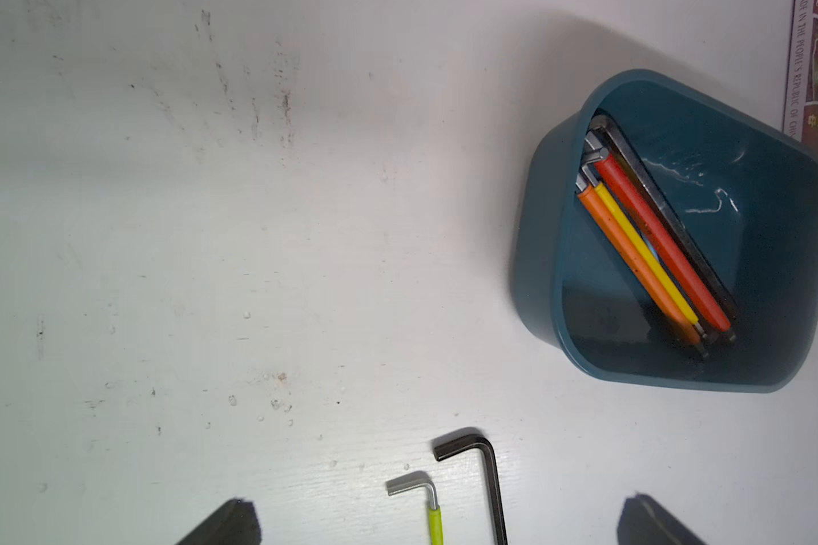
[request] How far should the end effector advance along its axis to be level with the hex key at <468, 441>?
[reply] around 13.2 centimetres
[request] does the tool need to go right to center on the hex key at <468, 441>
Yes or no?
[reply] yes
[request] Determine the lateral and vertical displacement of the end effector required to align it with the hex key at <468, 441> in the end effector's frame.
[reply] 1.8 centimetres right, 11.5 centimetres down
